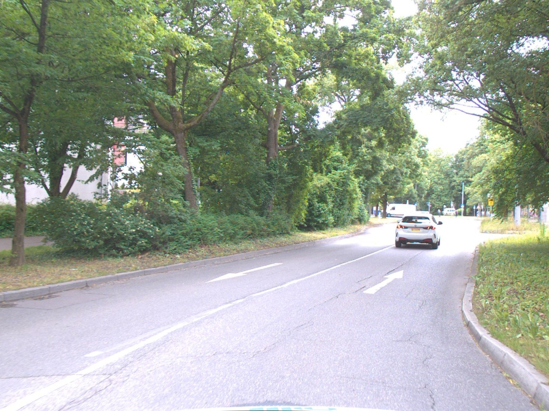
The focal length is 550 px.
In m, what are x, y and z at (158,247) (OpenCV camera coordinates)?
(-3.25, 1.12, 15.42)

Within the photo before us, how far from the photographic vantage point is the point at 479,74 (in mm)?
13718

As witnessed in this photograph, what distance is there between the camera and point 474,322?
766 centimetres

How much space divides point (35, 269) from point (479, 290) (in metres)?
8.87

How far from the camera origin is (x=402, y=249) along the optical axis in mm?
22504

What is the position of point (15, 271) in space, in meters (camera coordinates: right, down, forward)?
(-5.17, 1.26, 10.97)

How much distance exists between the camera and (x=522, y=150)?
22.6m

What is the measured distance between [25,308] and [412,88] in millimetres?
15316

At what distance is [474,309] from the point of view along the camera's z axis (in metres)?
8.60

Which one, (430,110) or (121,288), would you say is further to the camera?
(430,110)

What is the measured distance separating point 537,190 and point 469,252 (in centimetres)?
333

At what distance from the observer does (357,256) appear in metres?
18.5

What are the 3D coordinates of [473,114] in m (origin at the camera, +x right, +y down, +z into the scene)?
(7.08, -3.09, 19.81)

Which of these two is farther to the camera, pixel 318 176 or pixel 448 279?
pixel 318 176

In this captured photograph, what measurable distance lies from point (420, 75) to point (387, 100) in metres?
4.37

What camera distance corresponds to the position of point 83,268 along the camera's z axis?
12036 millimetres

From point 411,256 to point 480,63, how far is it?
8.08m

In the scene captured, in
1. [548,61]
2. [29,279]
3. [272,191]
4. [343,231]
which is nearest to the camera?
[29,279]

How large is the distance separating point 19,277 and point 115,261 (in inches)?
115

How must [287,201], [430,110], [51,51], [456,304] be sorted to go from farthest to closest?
[287,201] → [430,110] → [51,51] → [456,304]

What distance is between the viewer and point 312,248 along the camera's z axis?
22.4 metres

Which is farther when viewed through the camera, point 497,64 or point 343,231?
point 343,231

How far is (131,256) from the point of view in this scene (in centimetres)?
1406
